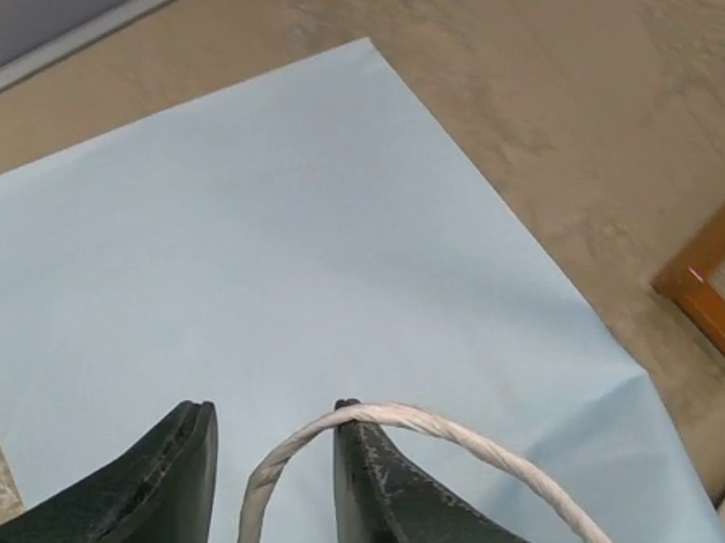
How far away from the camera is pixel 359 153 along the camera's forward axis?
42.4 centimetres

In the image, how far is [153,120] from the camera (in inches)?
15.82

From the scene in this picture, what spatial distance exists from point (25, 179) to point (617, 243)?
0.356 m

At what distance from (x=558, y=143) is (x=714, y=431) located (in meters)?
0.201

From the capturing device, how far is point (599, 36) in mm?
492

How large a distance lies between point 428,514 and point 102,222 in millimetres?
333

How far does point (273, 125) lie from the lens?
41.8 cm

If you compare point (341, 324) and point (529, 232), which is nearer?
point (341, 324)

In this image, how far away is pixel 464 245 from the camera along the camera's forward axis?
0.412m

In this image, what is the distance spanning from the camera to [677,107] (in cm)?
49.2

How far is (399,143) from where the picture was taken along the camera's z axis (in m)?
0.432

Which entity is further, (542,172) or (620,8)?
(620,8)

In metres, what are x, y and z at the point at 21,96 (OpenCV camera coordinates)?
(-0.195, -0.100, 0.389)

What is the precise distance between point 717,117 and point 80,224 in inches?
16.61

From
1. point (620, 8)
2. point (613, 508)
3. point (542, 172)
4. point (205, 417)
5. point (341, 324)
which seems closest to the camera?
point (205, 417)

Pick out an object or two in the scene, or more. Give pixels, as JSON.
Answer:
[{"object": "white cord handle", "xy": [456, 430]}]

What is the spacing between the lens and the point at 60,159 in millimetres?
383

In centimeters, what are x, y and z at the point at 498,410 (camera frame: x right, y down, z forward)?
(7.0, 7.3, 36.8)
